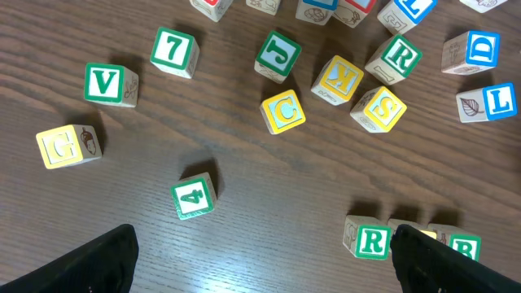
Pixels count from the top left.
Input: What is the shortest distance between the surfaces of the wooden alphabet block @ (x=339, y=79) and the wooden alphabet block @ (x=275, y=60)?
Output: 0.023 meters
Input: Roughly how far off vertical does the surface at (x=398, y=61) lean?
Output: 88°
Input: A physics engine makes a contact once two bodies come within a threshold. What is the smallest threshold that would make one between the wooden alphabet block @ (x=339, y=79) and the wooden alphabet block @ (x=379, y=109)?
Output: 0.012 meters
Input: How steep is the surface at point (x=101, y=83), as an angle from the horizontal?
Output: 1°
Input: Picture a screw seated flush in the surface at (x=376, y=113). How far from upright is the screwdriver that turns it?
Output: 3°
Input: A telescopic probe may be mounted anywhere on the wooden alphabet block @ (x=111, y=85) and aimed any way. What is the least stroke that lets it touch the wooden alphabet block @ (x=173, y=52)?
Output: 0.019 meters
